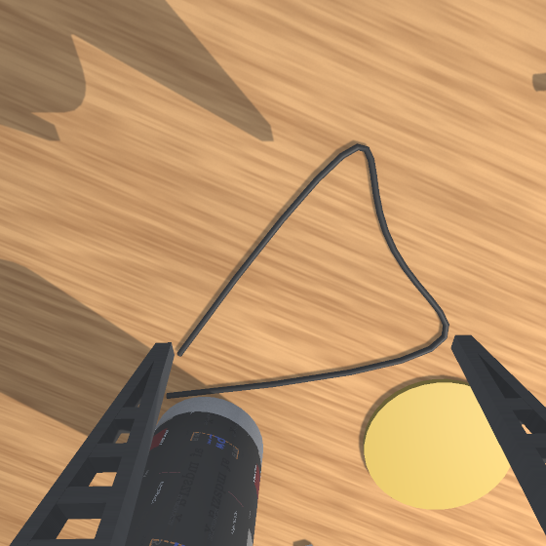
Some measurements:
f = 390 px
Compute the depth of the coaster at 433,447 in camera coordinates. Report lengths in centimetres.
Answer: Roughly 22.5 cm
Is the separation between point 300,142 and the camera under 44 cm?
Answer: Yes
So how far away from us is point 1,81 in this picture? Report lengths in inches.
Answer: Roughly 7.6 in
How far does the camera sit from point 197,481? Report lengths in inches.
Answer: Roughly 6.6 in
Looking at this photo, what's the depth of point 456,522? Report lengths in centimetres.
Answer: Roughly 24.2 cm
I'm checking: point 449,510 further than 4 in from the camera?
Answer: Yes
